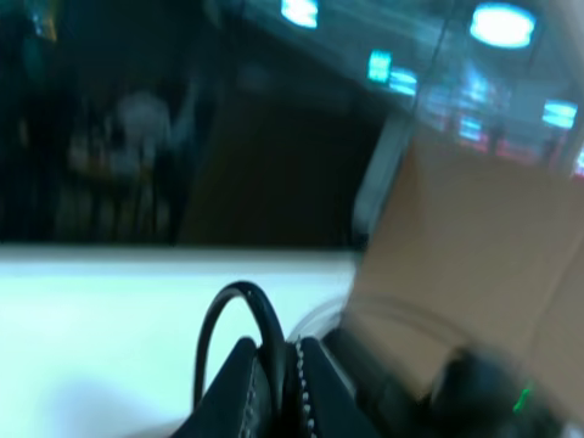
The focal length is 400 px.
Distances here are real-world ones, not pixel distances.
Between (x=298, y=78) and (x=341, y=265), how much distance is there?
53.0 cm

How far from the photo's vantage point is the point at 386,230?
1.032 meters

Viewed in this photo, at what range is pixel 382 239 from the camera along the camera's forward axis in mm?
1038

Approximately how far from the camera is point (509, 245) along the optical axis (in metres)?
0.839

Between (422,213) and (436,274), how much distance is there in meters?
0.149

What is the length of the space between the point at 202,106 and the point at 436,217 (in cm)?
62.8

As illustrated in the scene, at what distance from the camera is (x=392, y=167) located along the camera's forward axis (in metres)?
1.143

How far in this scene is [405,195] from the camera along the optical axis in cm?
100.5

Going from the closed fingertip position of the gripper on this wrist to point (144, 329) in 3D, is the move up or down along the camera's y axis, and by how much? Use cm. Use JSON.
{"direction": "down", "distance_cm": 15.5}

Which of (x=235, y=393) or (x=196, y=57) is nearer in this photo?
(x=235, y=393)

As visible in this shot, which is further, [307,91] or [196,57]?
[307,91]

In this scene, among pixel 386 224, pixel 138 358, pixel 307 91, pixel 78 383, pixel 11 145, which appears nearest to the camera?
pixel 78 383

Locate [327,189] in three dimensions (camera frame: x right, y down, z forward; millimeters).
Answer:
(107, -89, 1190)

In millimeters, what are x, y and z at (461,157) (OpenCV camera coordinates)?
(392, -142, 925)

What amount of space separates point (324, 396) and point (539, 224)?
0.890 m

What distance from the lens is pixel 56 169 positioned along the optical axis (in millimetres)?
853

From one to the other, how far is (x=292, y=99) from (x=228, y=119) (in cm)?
20.1

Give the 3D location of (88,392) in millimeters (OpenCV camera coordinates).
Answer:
(-336, 286, 635)

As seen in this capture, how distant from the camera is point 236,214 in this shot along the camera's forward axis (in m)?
1.055

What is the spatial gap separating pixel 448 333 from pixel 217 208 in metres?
0.633

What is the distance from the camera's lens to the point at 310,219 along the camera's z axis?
1.172m

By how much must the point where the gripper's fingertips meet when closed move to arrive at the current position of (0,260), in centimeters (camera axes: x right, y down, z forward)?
(-39.0, 2.3, 42.2)

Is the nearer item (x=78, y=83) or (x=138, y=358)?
(x=138, y=358)

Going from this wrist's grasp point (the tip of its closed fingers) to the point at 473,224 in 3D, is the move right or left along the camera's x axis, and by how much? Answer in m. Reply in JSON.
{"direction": "right", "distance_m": 0.408}

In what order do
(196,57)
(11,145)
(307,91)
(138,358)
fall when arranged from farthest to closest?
(307,91), (196,57), (11,145), (138,358)

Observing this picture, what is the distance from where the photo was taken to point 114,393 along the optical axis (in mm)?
672

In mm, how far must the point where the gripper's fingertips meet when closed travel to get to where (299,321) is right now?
889
